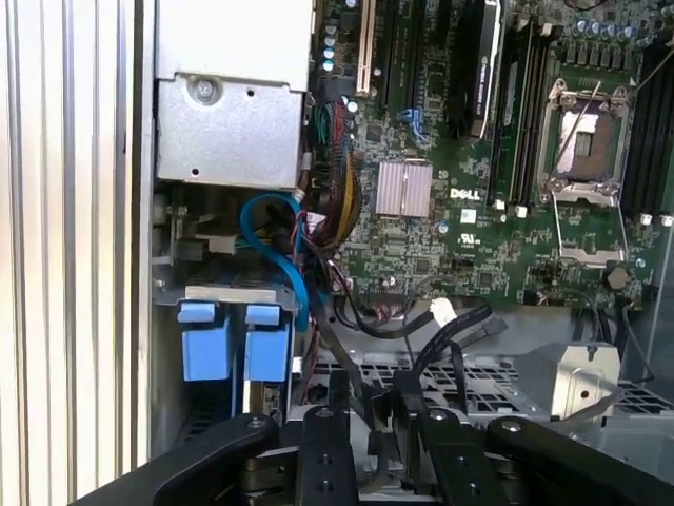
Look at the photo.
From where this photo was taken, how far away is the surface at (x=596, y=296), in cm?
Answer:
37.2 centimetres
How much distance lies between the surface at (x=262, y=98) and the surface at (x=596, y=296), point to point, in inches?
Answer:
13.5 inches
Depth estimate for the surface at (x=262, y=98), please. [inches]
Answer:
7.2 inches
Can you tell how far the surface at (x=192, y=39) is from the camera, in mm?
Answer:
176 millimetres
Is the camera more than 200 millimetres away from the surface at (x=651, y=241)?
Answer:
Yep
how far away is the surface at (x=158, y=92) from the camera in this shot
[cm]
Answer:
17.9 centimetres
